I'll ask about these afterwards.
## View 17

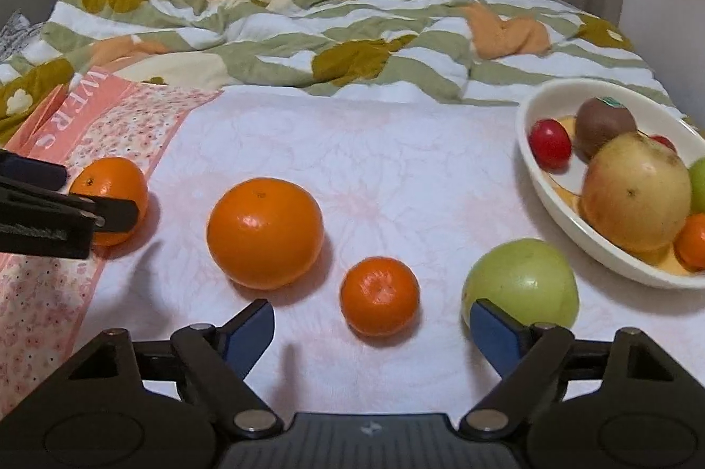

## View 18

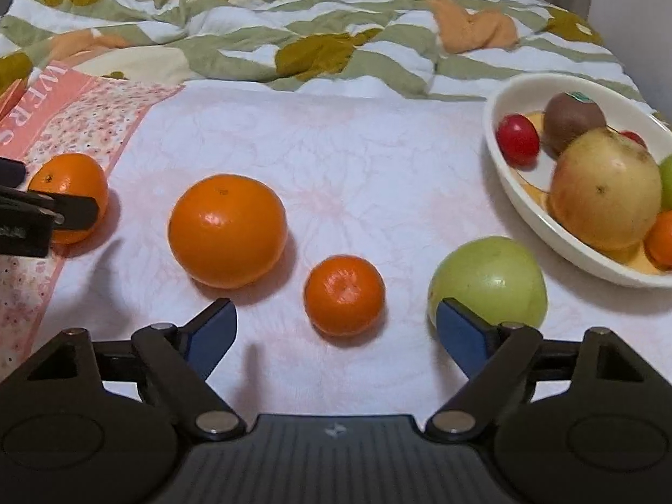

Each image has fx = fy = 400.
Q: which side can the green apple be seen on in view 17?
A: right
